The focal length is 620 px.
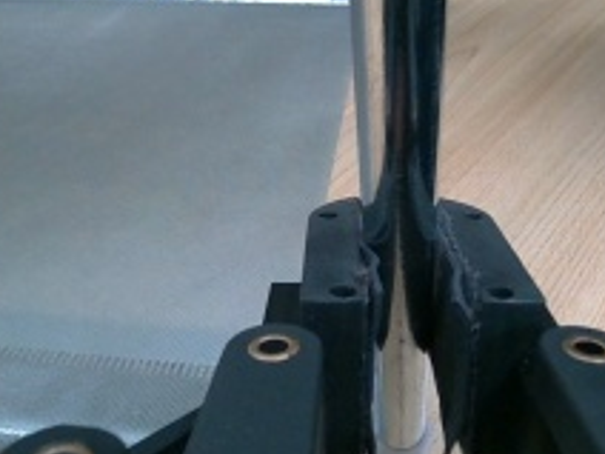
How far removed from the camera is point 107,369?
168mm

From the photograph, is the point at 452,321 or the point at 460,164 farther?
the point at 460,164

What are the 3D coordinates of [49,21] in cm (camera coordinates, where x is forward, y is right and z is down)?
(32.8, -13.1, -10.7)

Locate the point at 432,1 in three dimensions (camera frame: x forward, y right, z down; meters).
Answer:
(0.070, 0.015, -0.026)

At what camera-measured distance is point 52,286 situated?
7.54 inches

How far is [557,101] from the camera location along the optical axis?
0.248 meters

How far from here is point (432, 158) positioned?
0.082 metres

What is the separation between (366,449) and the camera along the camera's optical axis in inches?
3.25

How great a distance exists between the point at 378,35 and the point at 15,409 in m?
0.139

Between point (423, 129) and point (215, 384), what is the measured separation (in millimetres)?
40

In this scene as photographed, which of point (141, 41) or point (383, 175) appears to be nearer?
point (383, 175)

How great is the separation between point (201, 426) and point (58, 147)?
21.0 centimetres

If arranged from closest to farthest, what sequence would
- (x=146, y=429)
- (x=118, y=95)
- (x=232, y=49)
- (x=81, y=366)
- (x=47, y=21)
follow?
(x=146, y=429)
(x=81, y=366)
(x=118, y=95)
(x=232, y=49)
(x=47, y=21)

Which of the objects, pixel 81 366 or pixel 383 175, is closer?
pixel 383 175

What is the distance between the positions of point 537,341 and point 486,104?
19.4 cm

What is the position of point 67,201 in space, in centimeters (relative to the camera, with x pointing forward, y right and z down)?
(22.0, -8.2, -0.9)

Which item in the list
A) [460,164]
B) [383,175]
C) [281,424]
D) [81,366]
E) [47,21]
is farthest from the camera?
[47,21]

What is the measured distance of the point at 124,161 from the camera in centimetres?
23.6

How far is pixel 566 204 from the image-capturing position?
8.03 inches

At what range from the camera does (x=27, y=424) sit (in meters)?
0.156

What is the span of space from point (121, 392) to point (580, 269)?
0.135m

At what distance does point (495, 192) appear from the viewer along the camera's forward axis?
0.689ft

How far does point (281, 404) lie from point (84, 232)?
0.534ft
